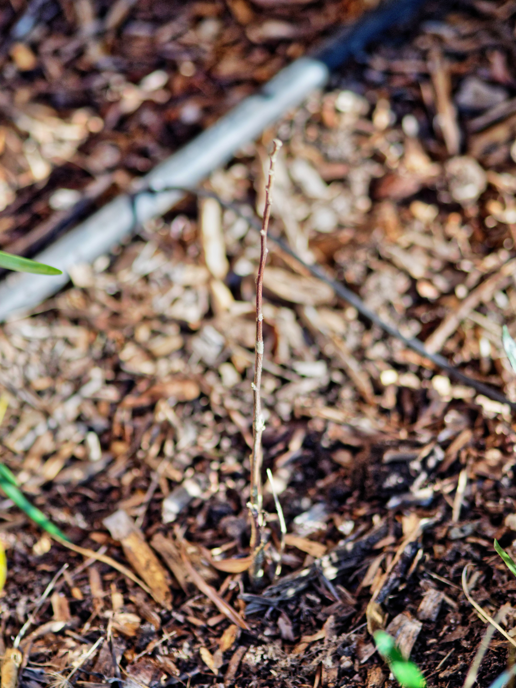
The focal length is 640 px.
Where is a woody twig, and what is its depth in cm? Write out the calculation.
Position in the image: (255, 393)
Edges: (255, 583), (276, 139)
Apparent span = sqrt((276 - 255)^2 + (583 - 139)^2) = 444 px
Physical span ≈ 26.0 cm
Distance from the camera = focal length * physical span / apparent span = 640 * 26.0 / 444 = 37.5 cm
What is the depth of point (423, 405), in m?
0.50
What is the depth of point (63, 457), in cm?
50.1
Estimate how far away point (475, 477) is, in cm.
44.8
